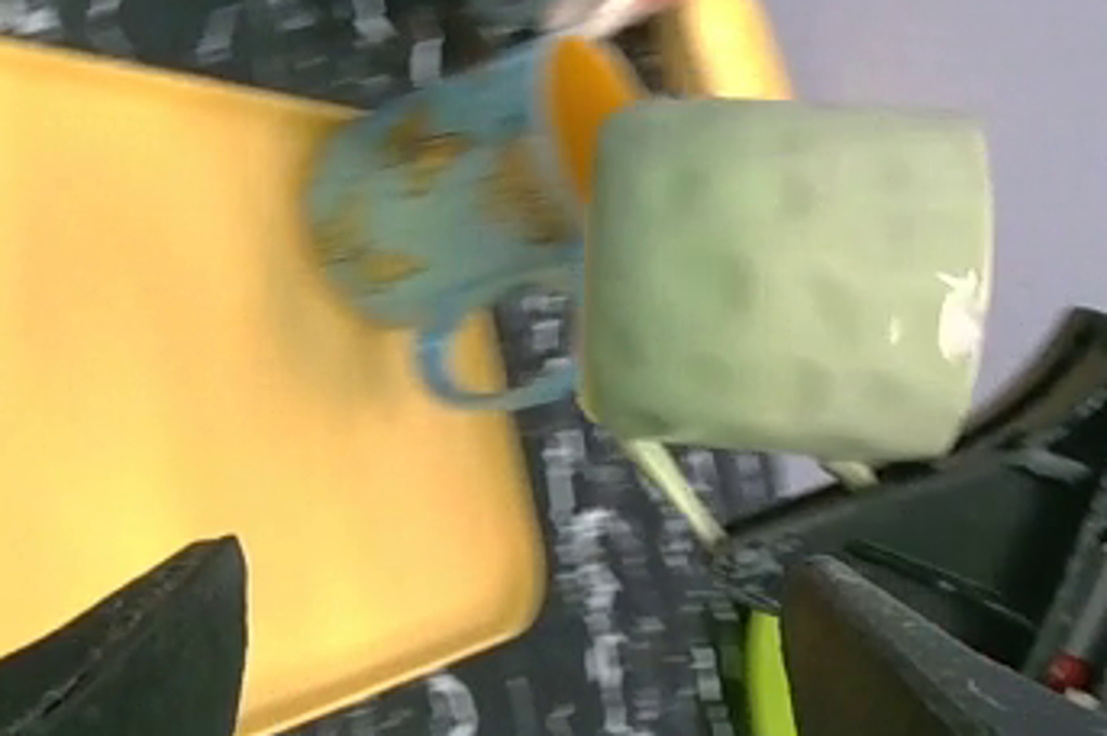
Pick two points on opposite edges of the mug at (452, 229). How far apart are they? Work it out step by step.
Physical span ≈ 12.3 cm
Endpoints: (420, 373), (492, 58)
Span in the image = √((492 - 420)² + (373 - 58)²) = 323 px
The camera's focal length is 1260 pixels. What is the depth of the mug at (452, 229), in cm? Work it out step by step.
Distance = focal length × physical span / span in the image = 1260 × 12.3 / 323 = 48.0 cm
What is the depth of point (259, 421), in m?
0.438
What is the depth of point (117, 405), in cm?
38.8
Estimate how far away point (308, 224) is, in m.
0.481
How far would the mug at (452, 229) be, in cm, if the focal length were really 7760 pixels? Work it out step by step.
Distance = focal length × physical span / span in the image = 7760 × 12.3 / 323 = 295.5 cm
